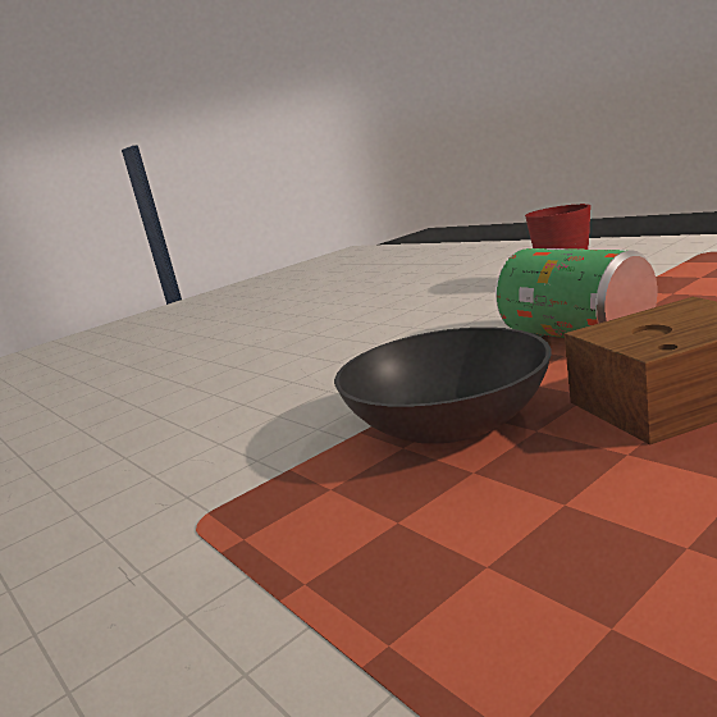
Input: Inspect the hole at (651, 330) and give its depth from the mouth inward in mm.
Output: 3 mm
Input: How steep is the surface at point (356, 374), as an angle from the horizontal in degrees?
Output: 68°
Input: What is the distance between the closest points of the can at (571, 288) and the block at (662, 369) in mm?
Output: 48 mm
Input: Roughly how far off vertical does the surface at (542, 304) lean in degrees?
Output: 4°
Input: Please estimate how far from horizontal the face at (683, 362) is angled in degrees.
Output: 90°
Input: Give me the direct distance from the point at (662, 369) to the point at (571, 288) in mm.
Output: 156 mm
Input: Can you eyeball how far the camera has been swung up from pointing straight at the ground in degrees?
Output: 72°
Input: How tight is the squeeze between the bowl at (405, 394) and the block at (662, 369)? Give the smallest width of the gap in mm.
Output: 10 mm
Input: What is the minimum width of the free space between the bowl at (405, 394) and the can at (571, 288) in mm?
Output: 68 mm
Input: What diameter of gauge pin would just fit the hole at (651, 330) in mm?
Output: 22 mm
